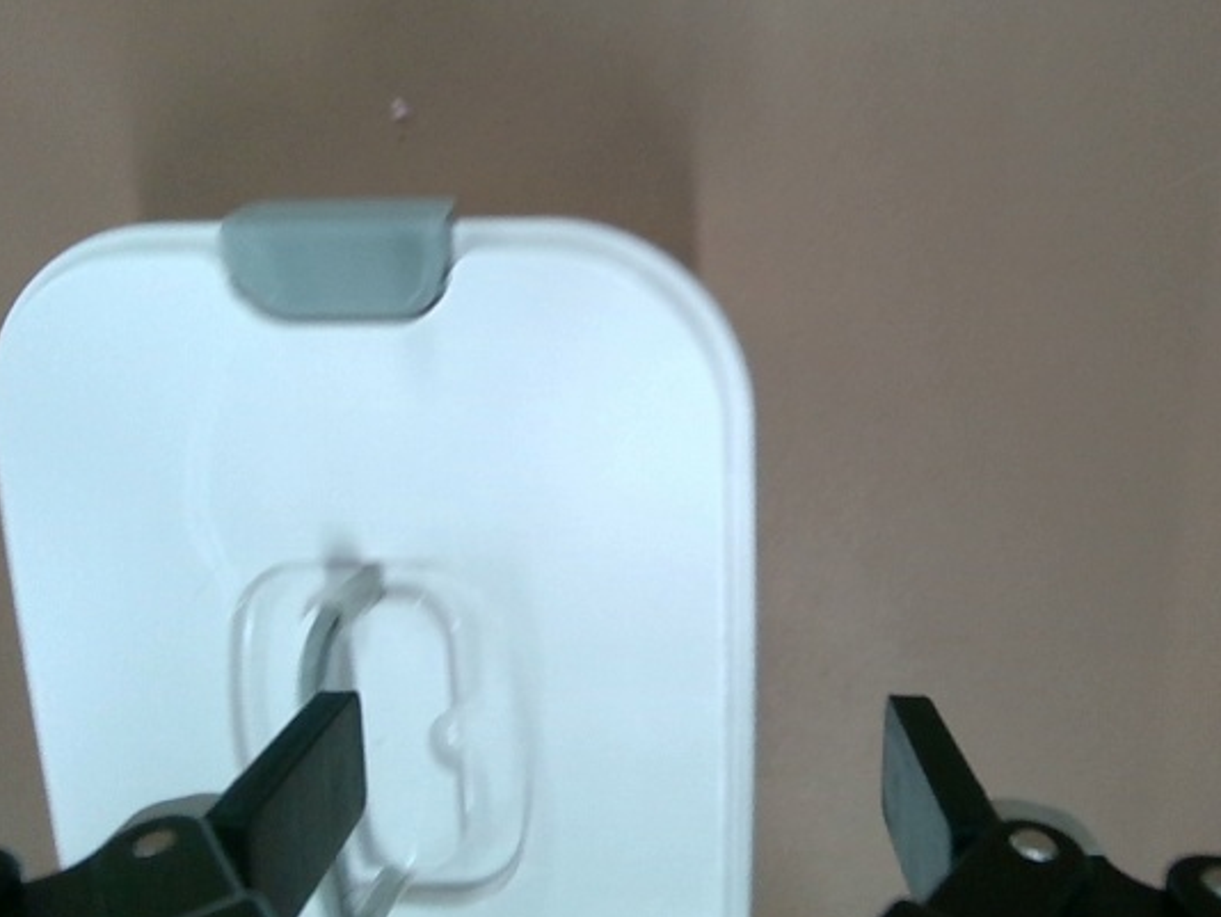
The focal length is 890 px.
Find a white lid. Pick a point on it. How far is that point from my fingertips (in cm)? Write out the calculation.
Where the fingertips would meet: pixel (623, 742), depth ≈ 16.4 cm
White lid: pixel (485, 499), depth ≈ 26.9 cm
Ahead = object depth − fingertip depth = 26.9 − 16.4 = 10.5 cm
Right of the fingertips ≈ -4.8 cm
Down from the fingertips ≈ -3.4 cm
Distance = √(ahead² + right² + down²) = √(10.5² + (-4.8)² + (-3.4)²) = 12.0 cm
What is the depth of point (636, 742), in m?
0.29
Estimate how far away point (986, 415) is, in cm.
41.1
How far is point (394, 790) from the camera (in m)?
0.30
